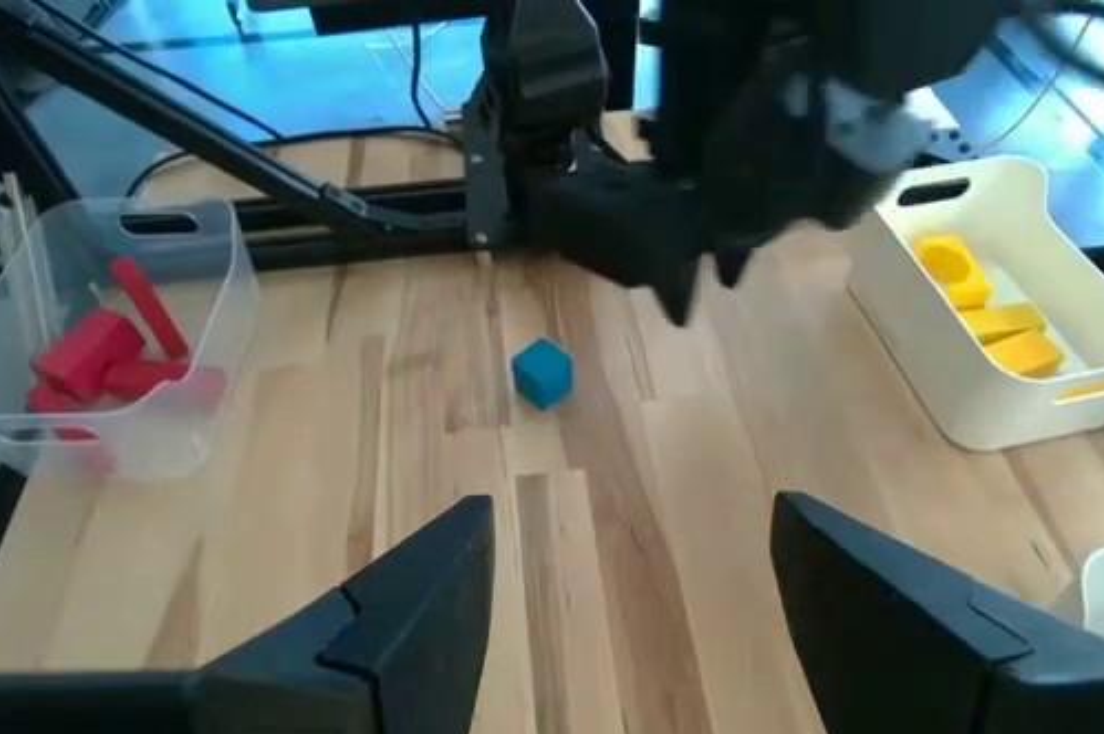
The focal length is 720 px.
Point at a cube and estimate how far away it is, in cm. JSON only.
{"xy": [543, 370], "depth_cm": 47.4}
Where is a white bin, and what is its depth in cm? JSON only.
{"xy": [1014, 299], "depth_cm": 53.6}
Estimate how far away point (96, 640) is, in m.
0.395
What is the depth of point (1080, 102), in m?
2.409
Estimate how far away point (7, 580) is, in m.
0.418
